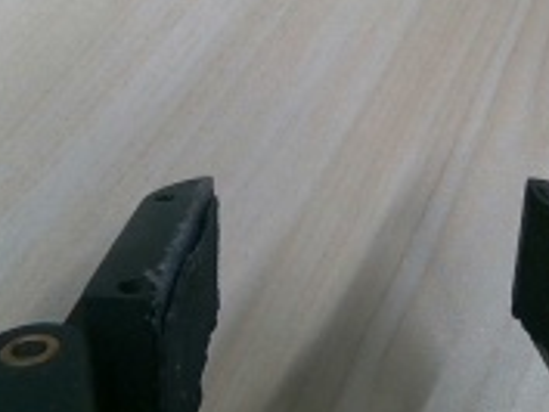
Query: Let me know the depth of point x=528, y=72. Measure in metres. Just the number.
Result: 0.150
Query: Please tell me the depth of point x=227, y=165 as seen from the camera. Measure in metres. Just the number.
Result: 0.136
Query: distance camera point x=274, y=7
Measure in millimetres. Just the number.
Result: 149
